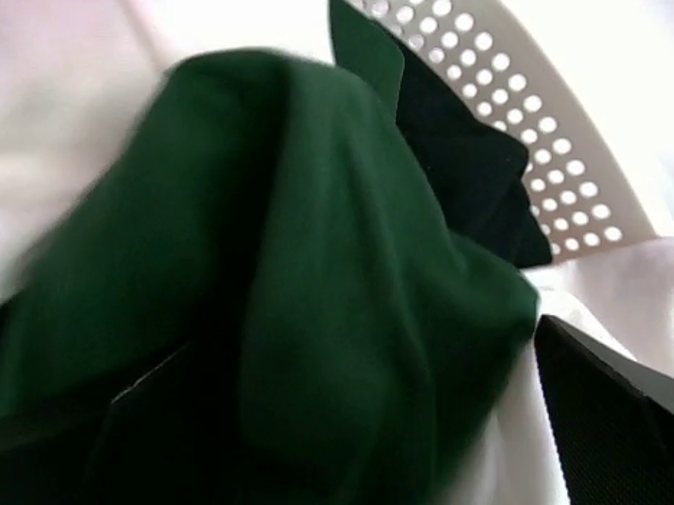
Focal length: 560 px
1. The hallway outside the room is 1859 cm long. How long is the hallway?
The hallway is 1859 cm long.
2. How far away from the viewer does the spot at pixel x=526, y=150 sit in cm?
about 23.2 cm
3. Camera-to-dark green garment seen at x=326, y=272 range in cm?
about 11.2 cm
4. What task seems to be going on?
Laundry seems to be being moved into or out of a basket.
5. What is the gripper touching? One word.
Fabric
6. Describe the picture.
A close-up shows dark green fabric in front of a pale container with round holes, with black and white fabric nearby.
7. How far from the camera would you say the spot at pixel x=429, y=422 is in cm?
about 12.6 cm
